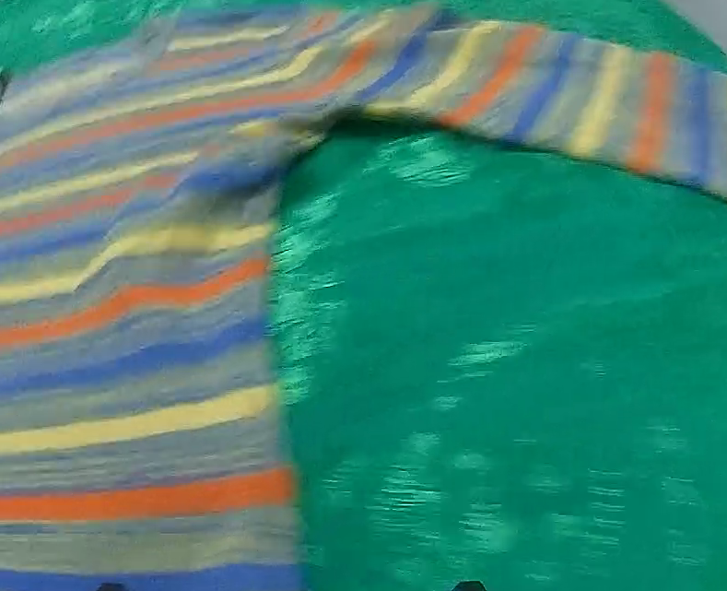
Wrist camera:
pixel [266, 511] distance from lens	0.155 m
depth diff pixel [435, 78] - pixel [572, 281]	0.102 m
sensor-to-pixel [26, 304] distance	0.225 m
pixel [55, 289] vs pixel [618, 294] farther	Pixel [55, 289]
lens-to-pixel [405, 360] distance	0.186 m
